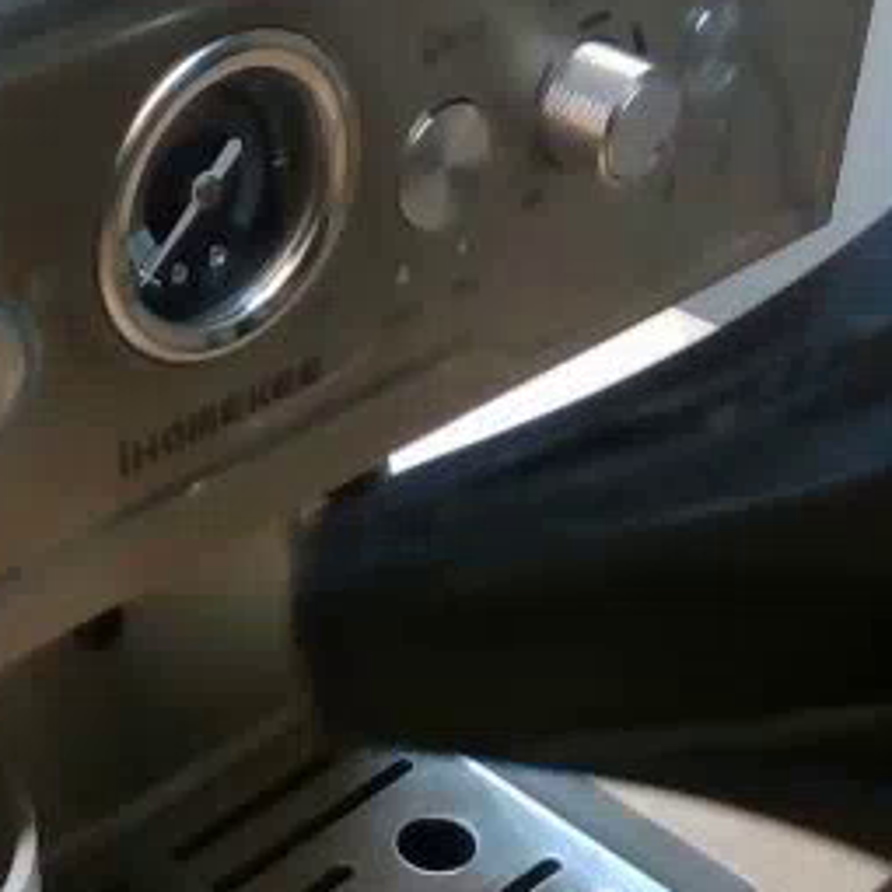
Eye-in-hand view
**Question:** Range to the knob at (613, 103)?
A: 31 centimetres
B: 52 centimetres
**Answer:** A

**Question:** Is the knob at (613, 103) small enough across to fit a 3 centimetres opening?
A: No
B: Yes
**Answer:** B

